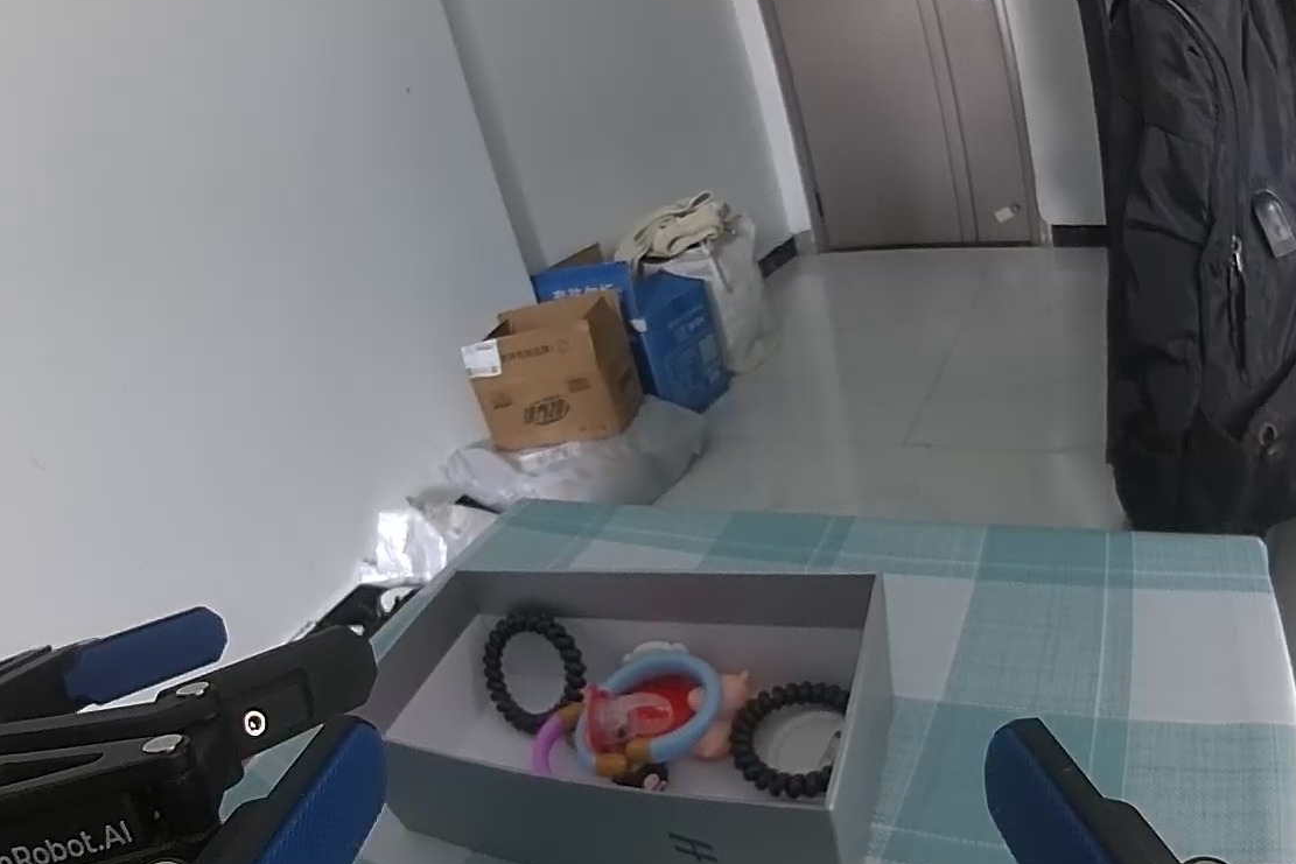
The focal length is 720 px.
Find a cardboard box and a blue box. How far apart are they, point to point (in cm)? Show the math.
Cardboard box: at (551, 373), depth ≈ 120.2 cm
Blue box: at (667, 310), depth ≈ 139.6 cm
Offset across the image ≈ 25.4 cm
Depth offset = 139.6 - 120.2 = 19.4 cm
Total distance = √(offset across the image² + depth offset²) = √(25.4² + 19.4²) = 32.0 cm
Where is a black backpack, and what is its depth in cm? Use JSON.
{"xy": [1225, 289], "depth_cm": 32.6}
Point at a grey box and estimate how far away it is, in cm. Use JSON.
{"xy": [713, 836], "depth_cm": 17.5}
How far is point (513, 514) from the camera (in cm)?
45.5
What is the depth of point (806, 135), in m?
2.290
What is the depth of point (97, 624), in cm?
74.9
